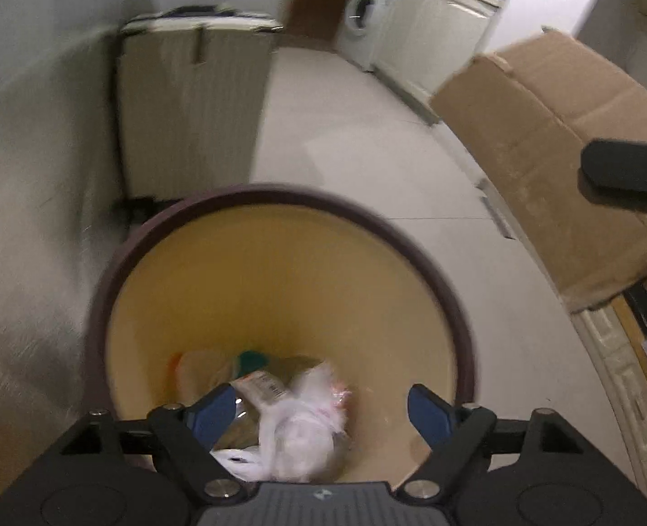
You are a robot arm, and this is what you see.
Prompt: Distance of pixel (411,67) relative to the pale suitcase near (191,107) in inches?
Response: 64.9

Prompt: Does this frame include the round bin? Answer yes or no.
Response: Yes

Prompt: what is distance of pixel (264,312) to the camera
Answer in inches.
Response: 14.1

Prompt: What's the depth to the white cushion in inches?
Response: No white cushion in view

Prompt: Looking at this photo, is pixel (86,140) farther from the camera than the brown box near (541,161)? Answer yes or no.
Response: Yes

Prompt: how far is it pixel (275,283) to pixel (430,127)
Answer in inches.
Response: 70.1

